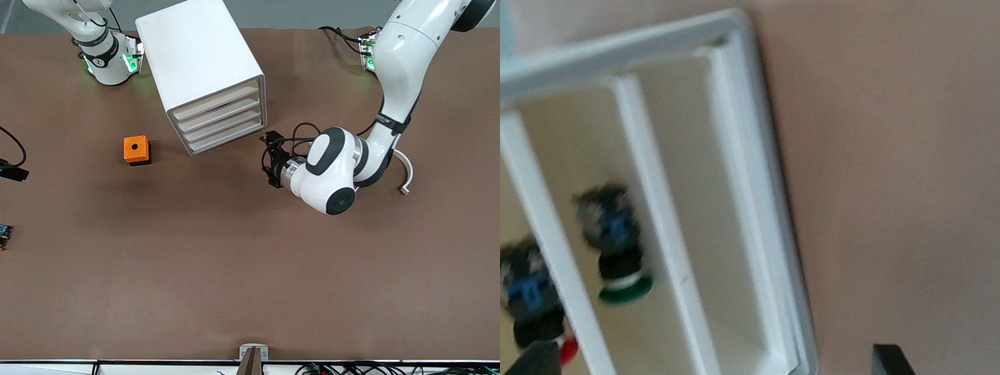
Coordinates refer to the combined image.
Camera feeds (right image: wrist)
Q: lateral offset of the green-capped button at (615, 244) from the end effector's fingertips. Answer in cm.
About 7.9 cm left.

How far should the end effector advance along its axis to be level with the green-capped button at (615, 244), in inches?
About 7.3 in.

